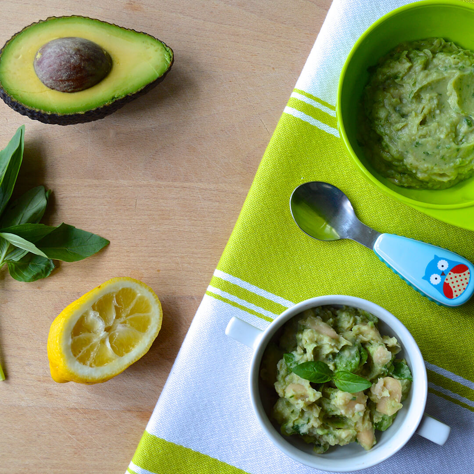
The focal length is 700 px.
Between the lemon half at (x=103, y=331) and the mashed avocado in mug at (x=339, y=354), the object deeper in the scene is the lemon half.
The distance from the camera to the avocado pit at (x=71, y=64) comes out to 41 centimeters.
In this image, the depth of the basil leaf at (x=70, y=243) is roughly 43 centimeters.
A straight line from the basil sprig at (x=328, y=374) to the basil leaf at (x=70, y=243) would be 18 centimeters long.
From where the picture was taken, the basil sprig at (x=328, y=374) is about 35 centimeters away.
The surface at (x=420, y=148) and the mashed avocado in mug at (x=339, y=354) sit about 12 centimeters from each other.
Taking depth into account, the avocado pit at (x=71, y=64) and the lemon half at (x=103, y=331) are 16 centimeters apart.
